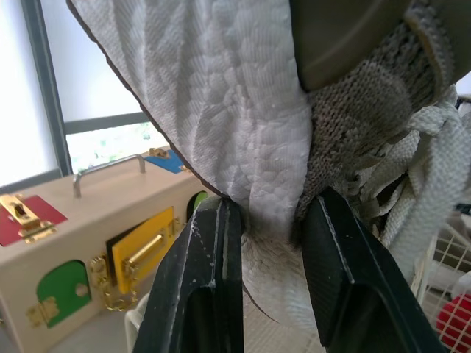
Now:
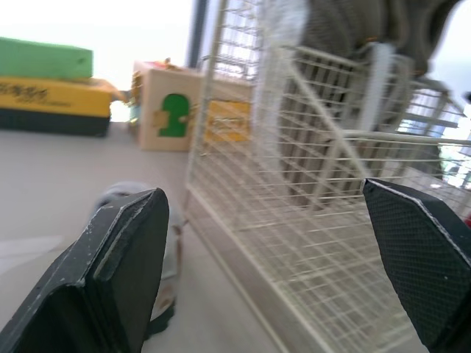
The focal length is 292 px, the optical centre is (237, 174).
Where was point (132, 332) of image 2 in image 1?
on the gripper
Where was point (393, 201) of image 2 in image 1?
on the gripper
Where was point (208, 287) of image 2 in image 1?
out of view
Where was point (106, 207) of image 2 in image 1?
on the gripper
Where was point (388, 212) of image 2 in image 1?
on the gripper
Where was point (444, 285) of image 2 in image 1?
on the gripper
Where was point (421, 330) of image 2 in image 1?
on the gripper
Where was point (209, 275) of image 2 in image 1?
out of view
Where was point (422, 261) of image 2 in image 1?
on the gripper
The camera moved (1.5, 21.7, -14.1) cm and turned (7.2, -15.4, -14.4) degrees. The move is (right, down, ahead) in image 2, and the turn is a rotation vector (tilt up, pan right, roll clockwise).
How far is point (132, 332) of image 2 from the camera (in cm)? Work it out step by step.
Match in image 1: it moves with the camera, so can't triangulate
Depth by eye ≈ 6.5 cm
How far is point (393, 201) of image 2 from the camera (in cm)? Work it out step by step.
Match in image 1: it moves with the camera, so can't triangulate
Depth by eye ≈ 8.1 cm
